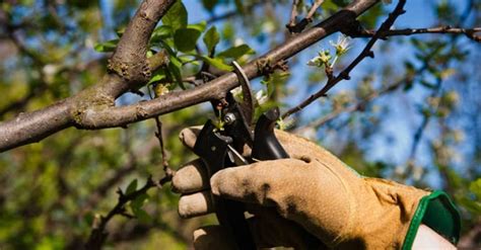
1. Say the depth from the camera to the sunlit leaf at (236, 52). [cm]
About 82.4 centimetres from the camera.
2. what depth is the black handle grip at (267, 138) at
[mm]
Approximately 736 millimetres.
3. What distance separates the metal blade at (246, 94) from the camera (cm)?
Close to 74.6 centimetres.
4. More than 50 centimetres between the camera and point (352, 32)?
Yes
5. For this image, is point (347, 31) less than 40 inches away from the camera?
Yes
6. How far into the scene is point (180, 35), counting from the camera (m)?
Roughly 0.798 metres.
